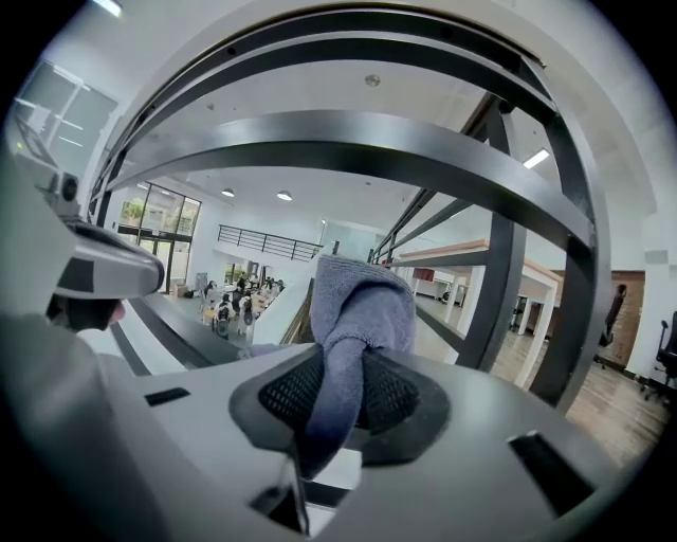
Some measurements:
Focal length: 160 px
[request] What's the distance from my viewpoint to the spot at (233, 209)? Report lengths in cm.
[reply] It's roughly 769.3 centimeters from the lens.
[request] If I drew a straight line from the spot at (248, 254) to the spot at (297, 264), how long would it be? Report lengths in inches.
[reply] Estimated: 107.1 inches.
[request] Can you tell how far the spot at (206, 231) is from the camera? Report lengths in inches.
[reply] 273.5 inches or so.
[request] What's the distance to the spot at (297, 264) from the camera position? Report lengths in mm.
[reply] About 6897 millimeters from the camera.
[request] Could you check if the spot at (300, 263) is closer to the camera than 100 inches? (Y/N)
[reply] N
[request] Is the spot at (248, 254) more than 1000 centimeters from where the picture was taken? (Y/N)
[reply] N
